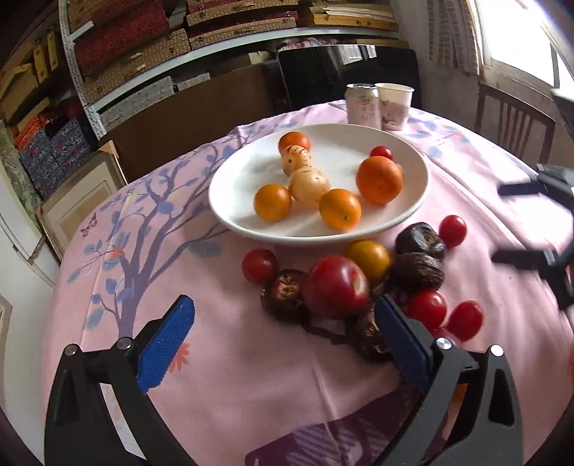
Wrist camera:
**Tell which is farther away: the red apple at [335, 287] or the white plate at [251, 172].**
the white plate

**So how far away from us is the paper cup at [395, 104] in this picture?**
30.4 centimeters

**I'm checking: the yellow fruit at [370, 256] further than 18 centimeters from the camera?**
no

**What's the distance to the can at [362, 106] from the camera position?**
30.8 centimeters

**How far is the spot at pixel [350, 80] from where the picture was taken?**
103.4 centimeters

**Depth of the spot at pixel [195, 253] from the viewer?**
21.9 centimeters

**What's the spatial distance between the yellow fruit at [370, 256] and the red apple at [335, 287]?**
4.3 centimeters

